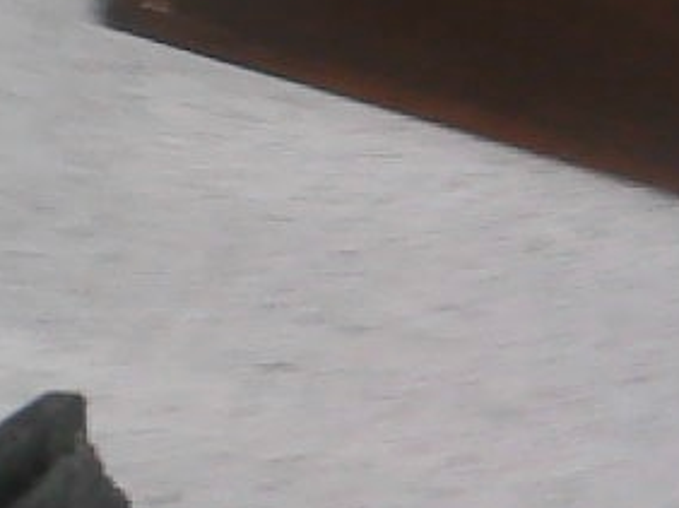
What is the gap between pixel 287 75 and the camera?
12.88 inches

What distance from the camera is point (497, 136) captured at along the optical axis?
34.7 cm

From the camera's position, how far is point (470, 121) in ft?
1.12

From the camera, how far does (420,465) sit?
0.971 feet

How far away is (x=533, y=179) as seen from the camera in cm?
35.3

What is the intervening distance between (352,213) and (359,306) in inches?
1.09

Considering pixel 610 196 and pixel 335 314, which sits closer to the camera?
pixel 335 314

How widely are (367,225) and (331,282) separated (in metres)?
0.02

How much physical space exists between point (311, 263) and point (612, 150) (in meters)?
0.10

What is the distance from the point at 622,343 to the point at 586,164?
5.8cm

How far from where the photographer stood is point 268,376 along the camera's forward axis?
0.951 ft

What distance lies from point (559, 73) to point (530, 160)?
0.140ft

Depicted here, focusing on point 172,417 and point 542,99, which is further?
point 542,99

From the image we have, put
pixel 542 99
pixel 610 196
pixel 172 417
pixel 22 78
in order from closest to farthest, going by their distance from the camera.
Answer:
pixel 172 417, pixel 22 78, pixel 542 99, pixel 610 196

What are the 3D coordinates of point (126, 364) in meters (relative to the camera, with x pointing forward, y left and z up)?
(0.277, 0.048, -0.025)

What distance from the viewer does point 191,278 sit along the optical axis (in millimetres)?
293

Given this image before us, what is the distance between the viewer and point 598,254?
0.35 m

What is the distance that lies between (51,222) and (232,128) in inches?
2.18

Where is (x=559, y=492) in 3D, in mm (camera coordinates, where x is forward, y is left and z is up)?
(309, -58, -63)

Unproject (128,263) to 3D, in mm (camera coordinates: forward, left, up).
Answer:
(288, 49, -2)

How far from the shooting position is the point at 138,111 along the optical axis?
1.009 ft

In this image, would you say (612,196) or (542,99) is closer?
(542,99)

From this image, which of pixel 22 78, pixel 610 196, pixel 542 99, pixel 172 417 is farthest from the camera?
pixel 610 196
